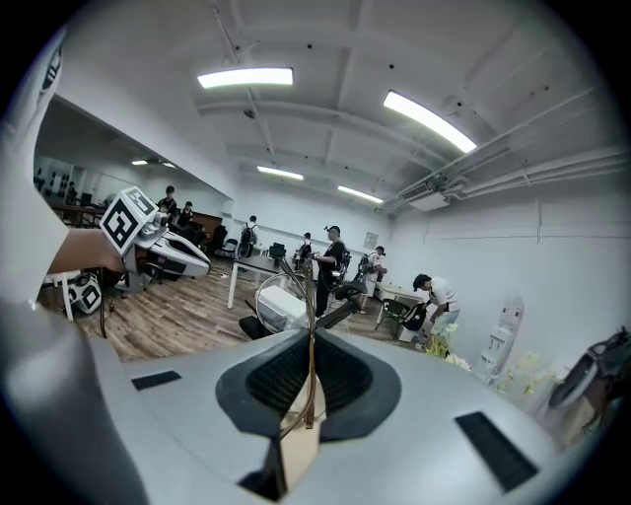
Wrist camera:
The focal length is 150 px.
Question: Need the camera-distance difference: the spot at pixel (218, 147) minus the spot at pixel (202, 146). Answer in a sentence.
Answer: The additional distance from the camera to the spot at pixel (218, 147), beyond the spot at pixel (202, 146), is 0.44 metres.

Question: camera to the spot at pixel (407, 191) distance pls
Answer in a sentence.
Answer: The z-distance from the camera to the spot at pixel (407, 191) is 2.82 metres.

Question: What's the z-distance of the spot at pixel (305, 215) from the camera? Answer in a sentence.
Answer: The camera is separated from the spot at pixel (305, 215) by 4.45 metres.

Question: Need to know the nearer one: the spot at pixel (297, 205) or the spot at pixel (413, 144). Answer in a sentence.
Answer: From the camera's viewpoint, the closer of the spot at pixel (297, 205) and the spot at pixel (413, 144) is the spot at pixel (413, 144).

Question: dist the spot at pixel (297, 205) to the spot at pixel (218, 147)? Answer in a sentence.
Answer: The spot at pixel (218, 147) lies at a distance from the spot at pixel (297, 205) of about 2.66 metres.

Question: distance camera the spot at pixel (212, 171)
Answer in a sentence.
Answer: Measured from the camera, the spot at pixel (212, 171) is 2.91 metres away.

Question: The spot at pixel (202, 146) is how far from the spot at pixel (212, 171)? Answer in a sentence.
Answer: The 3D distance between the spot at pixel (212, 171) and the spot at pixel (202, 146) comes to 0.67 metres.

